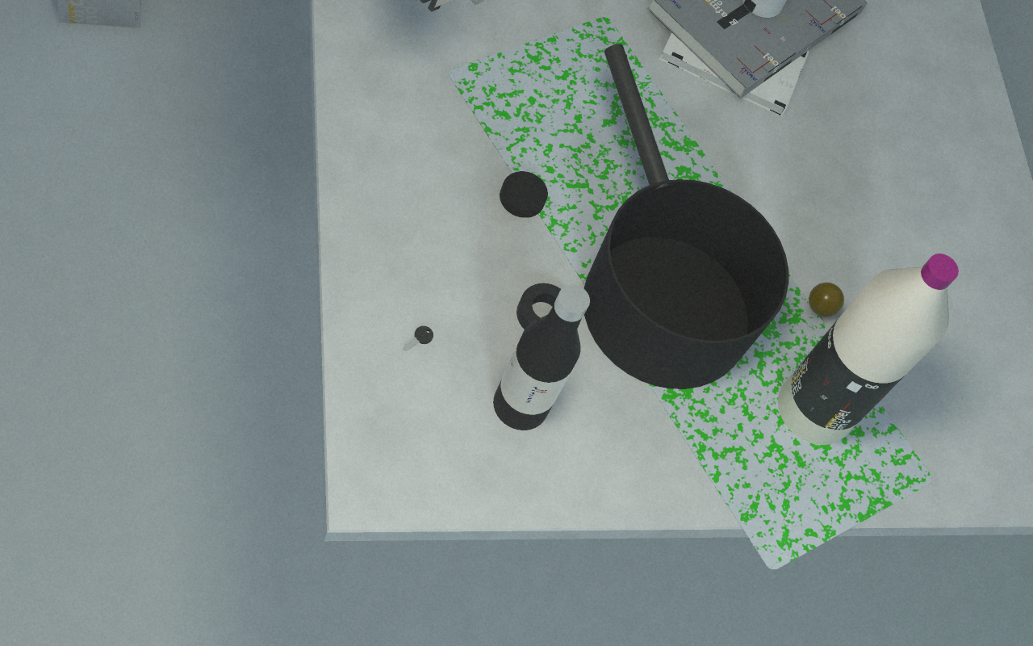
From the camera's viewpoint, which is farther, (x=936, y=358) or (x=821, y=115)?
(x=821, y=115)

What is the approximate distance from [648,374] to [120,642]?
3.540 ft

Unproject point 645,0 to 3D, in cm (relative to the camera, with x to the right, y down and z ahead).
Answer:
(16.3, -40.7, 189.3)

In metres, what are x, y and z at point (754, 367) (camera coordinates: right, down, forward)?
(0.264, 0.050, 1.666)

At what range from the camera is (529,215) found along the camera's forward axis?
1.692 metres

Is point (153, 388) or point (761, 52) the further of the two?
point (153, 388)

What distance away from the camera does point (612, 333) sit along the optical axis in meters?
1.596

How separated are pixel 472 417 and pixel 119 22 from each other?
1548mm

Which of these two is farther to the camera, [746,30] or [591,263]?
[746,30]

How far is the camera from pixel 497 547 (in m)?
2.468

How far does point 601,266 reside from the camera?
1581 millimetres

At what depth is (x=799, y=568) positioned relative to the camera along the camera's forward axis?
101.07 inches

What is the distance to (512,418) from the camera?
61.08 inches

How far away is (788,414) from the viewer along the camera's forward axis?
1627 millimetres

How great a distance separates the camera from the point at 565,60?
181.7 cm

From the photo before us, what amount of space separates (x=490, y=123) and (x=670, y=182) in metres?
0.249

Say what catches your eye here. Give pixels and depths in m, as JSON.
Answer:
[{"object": "cap", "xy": [523, 194], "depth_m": 1.691}, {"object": "bottle", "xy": [541, 362], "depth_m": 1.445}]

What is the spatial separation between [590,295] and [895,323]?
345mm
